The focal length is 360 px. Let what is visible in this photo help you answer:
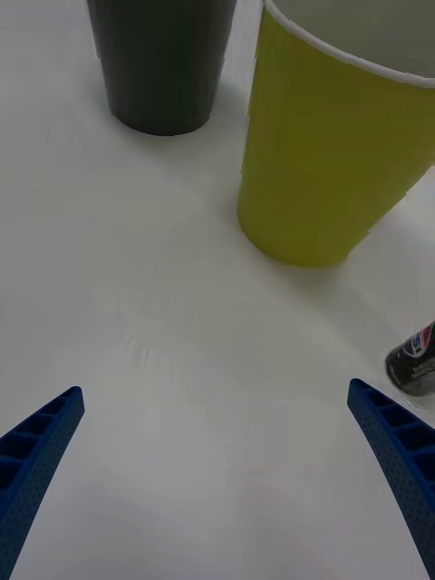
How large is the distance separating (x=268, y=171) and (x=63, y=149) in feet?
0.957

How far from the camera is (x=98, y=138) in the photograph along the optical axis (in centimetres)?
48.9

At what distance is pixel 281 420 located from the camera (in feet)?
1.038

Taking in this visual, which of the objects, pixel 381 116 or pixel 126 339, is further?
pixel 126 339

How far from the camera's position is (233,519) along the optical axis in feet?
0.871

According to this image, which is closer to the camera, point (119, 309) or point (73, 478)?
point (73, 478)

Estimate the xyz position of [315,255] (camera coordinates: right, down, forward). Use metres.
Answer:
(0.112, -0.042, 0.392)

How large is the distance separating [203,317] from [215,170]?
22.9cm

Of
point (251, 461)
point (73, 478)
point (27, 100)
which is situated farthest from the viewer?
point (27, 100)

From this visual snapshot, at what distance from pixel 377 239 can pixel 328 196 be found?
0.583 ft

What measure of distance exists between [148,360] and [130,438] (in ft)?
0.225

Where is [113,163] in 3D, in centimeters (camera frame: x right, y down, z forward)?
(-13.1, -16.9, 46.5)

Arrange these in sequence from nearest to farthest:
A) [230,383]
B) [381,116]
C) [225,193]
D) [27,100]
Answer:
1. [381,116]
2. [230,383]
3. [225,193]
4. [27,100]

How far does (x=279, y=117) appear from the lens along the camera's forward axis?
0.924 ft

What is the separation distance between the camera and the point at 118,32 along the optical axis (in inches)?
15.78

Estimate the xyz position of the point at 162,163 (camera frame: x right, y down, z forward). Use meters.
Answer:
(-0.069, -0.174, 0.479)

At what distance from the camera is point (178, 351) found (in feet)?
1.099

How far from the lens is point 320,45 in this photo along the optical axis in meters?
0.218

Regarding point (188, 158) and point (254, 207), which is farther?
point (188, 158)

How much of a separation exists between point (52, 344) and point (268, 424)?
7.99 inches

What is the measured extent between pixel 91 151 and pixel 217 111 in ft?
0.696

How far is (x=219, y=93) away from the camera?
23.06 inches

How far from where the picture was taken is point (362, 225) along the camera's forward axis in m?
0.345
